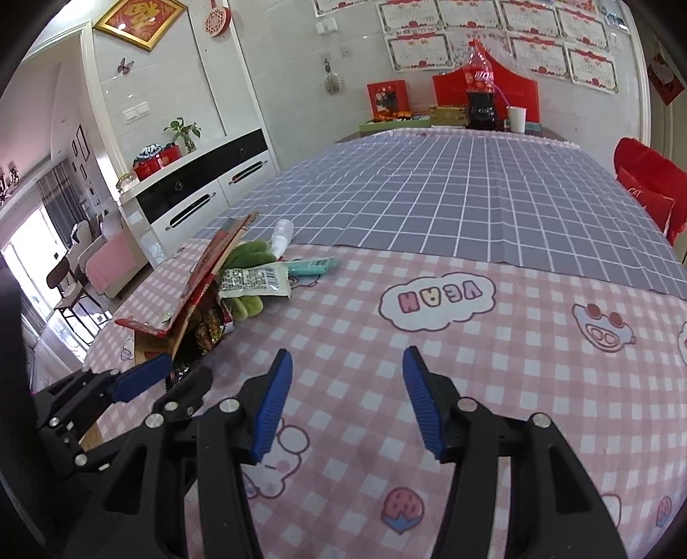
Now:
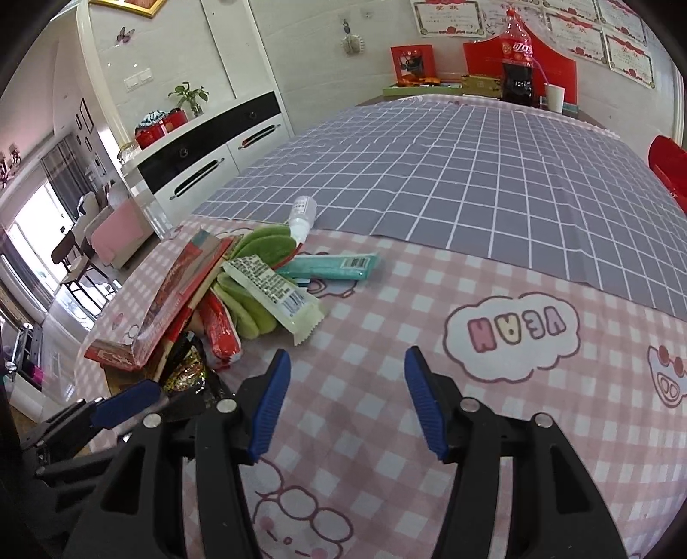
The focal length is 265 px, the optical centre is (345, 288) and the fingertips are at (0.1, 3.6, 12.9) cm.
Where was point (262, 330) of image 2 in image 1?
[251, 313]
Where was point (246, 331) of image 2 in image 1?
[239, 314]
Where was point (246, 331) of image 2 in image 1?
[239, 314]
